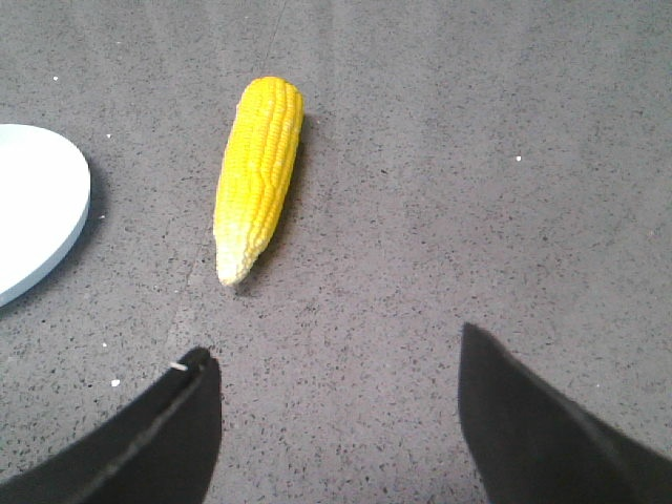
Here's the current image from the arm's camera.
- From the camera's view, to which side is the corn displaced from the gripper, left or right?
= left
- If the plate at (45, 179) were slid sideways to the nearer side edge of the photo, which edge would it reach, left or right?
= left
